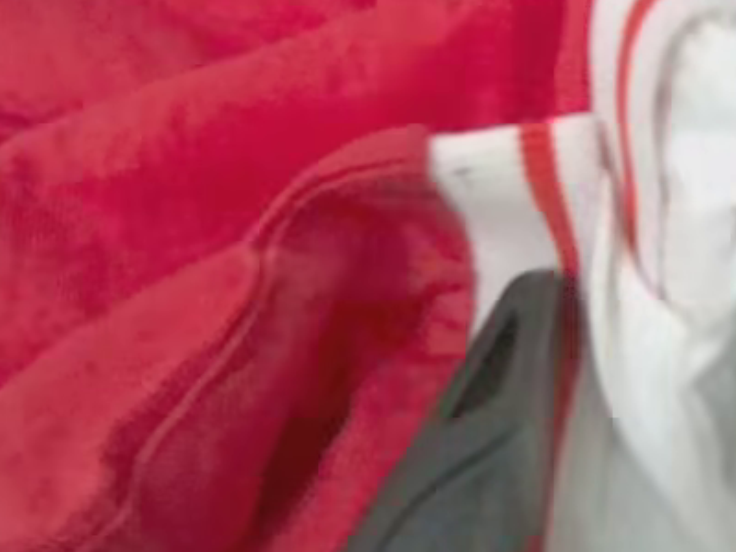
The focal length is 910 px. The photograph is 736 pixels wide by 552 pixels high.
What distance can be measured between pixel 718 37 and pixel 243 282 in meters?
0.065

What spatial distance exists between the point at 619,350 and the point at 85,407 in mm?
62

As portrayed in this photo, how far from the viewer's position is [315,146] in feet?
0.402

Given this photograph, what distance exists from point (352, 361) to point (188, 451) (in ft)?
0.072

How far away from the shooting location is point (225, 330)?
0.121 meters

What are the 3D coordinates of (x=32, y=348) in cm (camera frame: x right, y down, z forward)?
(-4.2, 0.9, 13.6)

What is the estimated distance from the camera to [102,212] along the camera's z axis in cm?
13.3

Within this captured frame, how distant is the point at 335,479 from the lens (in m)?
0.126

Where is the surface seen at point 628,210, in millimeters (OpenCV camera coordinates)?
(28, -7, 98)

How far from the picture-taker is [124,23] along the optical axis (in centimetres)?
14.5

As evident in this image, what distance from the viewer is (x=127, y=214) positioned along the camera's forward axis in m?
0.132

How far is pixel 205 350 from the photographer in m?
0.121

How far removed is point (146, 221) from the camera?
132 mm

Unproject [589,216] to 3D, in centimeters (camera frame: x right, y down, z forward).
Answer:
(2.5, -0.7, 10.4)

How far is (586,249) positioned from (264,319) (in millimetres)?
41

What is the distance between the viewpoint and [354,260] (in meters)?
0.122

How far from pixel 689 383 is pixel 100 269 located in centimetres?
8.1

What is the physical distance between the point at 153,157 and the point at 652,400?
7.1cm
